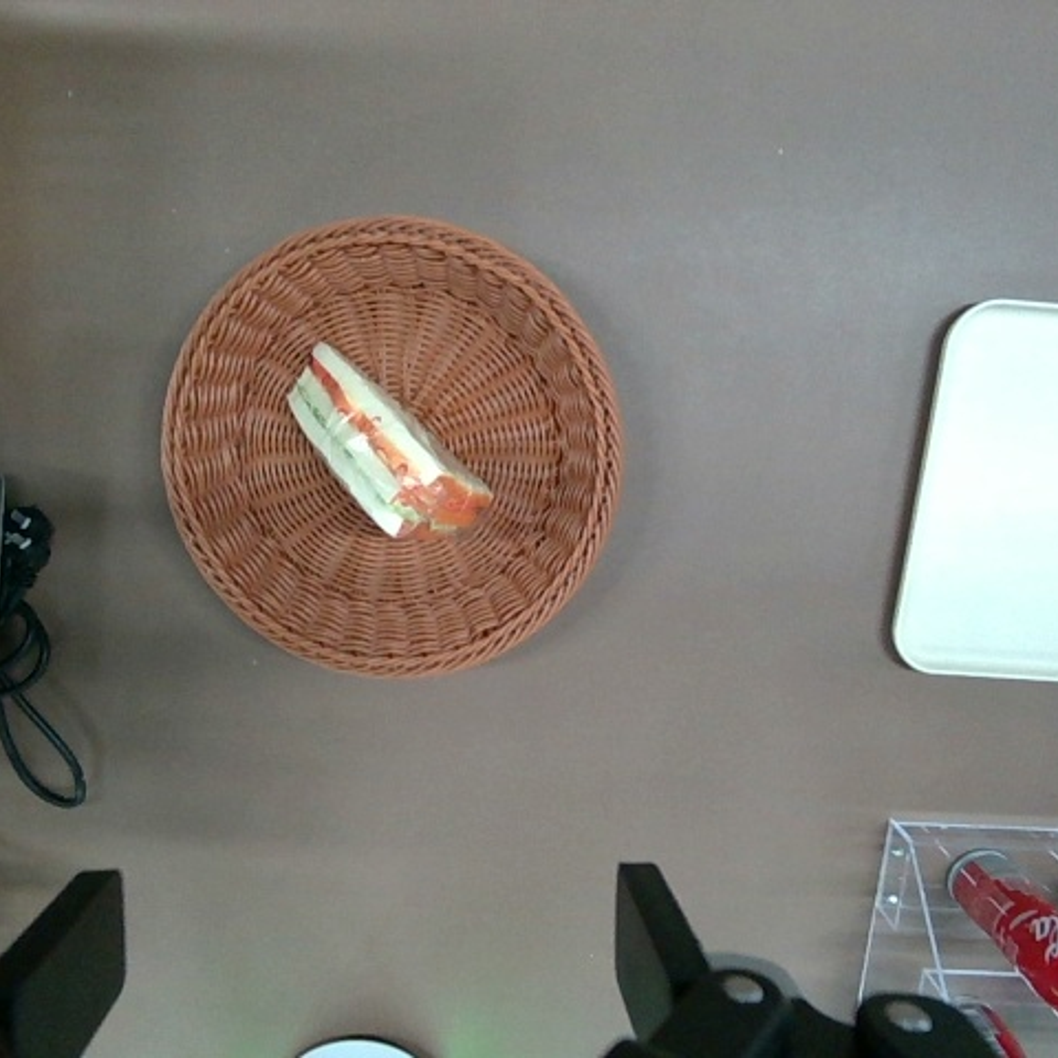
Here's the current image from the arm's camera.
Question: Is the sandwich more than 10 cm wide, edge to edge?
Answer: no

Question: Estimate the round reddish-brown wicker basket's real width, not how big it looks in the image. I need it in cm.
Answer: 29.1 cm

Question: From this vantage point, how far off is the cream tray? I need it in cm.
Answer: 60.0 cm

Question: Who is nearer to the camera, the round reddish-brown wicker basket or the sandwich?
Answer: the sandwich

